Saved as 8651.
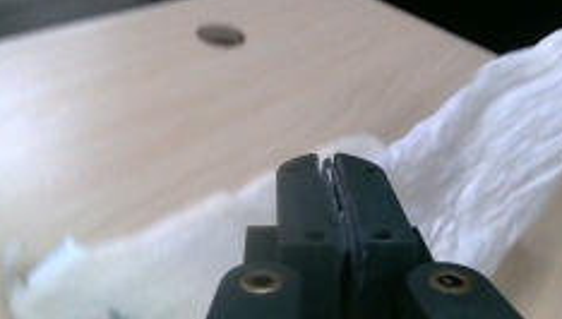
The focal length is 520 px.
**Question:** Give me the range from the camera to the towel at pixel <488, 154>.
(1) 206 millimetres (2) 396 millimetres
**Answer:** (1)

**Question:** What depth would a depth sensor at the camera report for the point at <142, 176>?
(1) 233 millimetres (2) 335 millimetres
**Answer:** (2)

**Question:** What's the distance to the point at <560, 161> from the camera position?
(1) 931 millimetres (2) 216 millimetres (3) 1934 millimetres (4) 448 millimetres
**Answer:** (2)

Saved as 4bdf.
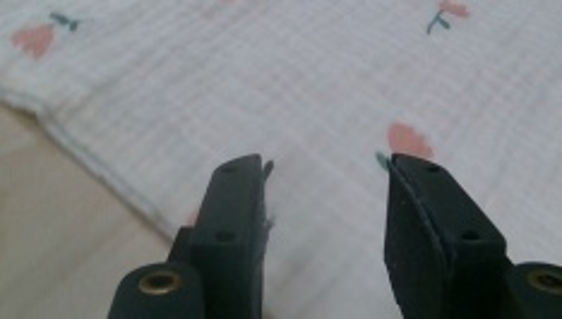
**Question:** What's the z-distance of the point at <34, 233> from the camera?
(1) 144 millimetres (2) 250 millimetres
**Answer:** (1)

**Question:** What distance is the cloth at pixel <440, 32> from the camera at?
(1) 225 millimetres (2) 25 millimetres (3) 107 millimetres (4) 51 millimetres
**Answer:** (1)

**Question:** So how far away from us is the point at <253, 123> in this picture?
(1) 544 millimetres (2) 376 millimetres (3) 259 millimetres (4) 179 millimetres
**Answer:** (4)

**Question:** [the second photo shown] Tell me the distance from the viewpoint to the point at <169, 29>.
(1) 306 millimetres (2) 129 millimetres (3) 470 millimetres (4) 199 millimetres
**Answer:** (4)

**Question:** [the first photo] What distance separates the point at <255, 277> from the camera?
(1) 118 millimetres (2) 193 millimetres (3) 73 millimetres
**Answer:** (3)

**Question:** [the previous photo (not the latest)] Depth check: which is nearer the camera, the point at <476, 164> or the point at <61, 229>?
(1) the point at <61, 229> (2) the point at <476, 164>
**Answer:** (2)

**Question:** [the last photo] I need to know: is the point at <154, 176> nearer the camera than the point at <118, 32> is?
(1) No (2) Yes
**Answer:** (2)

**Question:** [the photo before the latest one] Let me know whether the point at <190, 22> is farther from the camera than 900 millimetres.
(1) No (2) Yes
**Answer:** (1)

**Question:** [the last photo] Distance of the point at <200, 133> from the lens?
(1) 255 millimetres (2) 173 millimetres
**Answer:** (2)

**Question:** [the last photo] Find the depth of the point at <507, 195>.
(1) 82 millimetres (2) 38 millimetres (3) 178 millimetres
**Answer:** (3)

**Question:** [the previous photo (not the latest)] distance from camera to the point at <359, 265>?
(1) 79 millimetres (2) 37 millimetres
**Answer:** (1)

